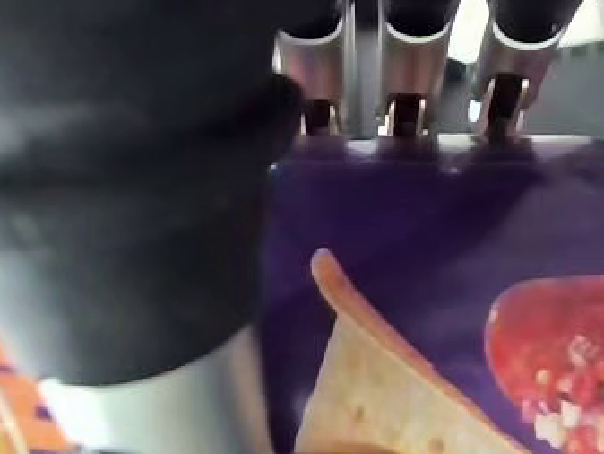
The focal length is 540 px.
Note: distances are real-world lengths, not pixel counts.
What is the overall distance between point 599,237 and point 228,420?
0.06m

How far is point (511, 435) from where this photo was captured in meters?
0.09

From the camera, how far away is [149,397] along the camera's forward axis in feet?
0.21

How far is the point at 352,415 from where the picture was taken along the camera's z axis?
88 millimetres

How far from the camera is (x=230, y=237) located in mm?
61

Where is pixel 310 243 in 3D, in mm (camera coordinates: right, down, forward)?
(2, 3, 87)

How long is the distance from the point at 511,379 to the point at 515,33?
60mm

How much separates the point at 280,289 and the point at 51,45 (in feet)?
0.17

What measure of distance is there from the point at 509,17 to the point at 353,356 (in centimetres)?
6.5

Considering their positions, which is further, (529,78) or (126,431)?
(529,78)

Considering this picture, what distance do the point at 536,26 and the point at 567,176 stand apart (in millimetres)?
28

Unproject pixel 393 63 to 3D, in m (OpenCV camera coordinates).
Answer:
(0.018, -0.032, 0.105)

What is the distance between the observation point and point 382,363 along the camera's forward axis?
87 millimetres

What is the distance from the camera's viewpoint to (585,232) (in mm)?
86

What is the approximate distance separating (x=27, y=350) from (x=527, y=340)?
72 mm

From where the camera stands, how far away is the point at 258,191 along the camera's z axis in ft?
0.20

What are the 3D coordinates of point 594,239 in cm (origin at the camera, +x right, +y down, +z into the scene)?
(4.8, 0.2, 8.6)

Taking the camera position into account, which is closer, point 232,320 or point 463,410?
point 232,320

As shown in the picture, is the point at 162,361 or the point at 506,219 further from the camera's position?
the point at 506,219

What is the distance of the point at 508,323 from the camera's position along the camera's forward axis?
0.09m

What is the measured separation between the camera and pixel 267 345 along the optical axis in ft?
0.29
